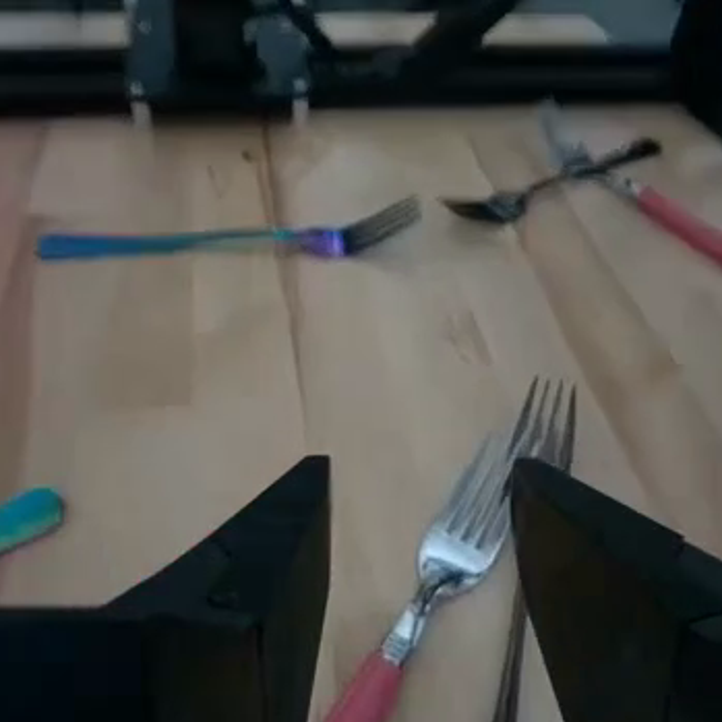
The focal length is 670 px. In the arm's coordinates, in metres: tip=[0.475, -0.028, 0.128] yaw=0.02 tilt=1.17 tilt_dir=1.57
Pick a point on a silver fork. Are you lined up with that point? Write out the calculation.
Silver fork: at (462, 545)
Where the gripper would land if lowered vertically: below the picture
Gap right in the picture: about 0.026 m
Gap up in the picture: about 0.074 m
Picture right, in the arm's axes = (cos(yaw), sin(yaw)) = (cos(0.02), sin(0.02)) = (1.000, 0.020)
Picture up, in the arm's axes = (-sin(yaw), cos(yaw)) = (-0.020, 1.000)
Move = gap right * picture right + gap up * picture up = 0.026 * (1.000, 0.020) + 0.074 * (-0.020, 1.000) = (0.025, 0.075) m
Target = tip + move = (0.475, -0.028) + (0.025, 0.075) = (0.500, 0.047) m
Distance to move = sqrt(0.025^2 + 0.075^2) = 0.079 m
Lined up (within 0.02 m)? 0.079 >= 0.02, so no
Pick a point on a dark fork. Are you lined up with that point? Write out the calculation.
Dark fork: at (323, 241)
Where the gripper would land if lowered vertically: below the picture
Gap right in the picture: about -0.035 m
Gap up in the picture: about 0.254 m
Picture right, in the arm's axes = (cos(yaw), sin(yaw)) = (cos(0.02), sin(0.02)) = (1.000, 0.020)
Picture up, in the arm's axes = (-sin(yaw), cos(yaw)) = (-0.020, 1.000)
Move = gap right * picture right + gap up * picture up = -0.035 * (1.000, 0.020) + 0.254 * (-0.020, 1.000) = (-0.040, 0.253) m
Target = tip + move = (0.475, -0.028) + (-0.040, 0.253) = (0.435, 0.225) m
Distance to move = sqrt((-0.040)^2 + 0.253^2) = 0.256 m
Lined up (within 0.02 m)? 0.256 >= 0.02, so no
